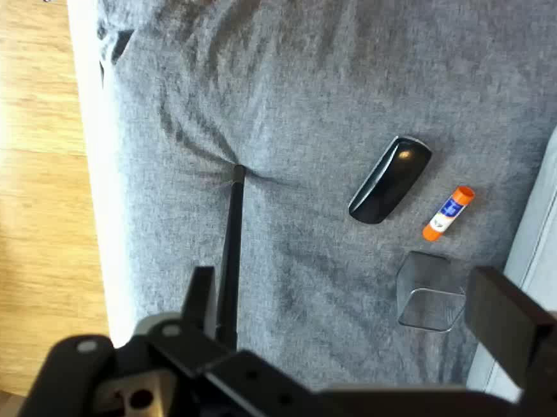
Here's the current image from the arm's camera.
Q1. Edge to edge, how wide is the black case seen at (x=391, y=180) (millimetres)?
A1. 65 mm

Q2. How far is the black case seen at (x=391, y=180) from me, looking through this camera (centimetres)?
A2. 71.5 cm

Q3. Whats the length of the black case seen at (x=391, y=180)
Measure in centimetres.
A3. 15.5 cm

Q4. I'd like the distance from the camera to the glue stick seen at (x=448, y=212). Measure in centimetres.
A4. 74.3 cm

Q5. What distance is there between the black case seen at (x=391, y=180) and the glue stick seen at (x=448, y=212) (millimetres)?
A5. 114 mm

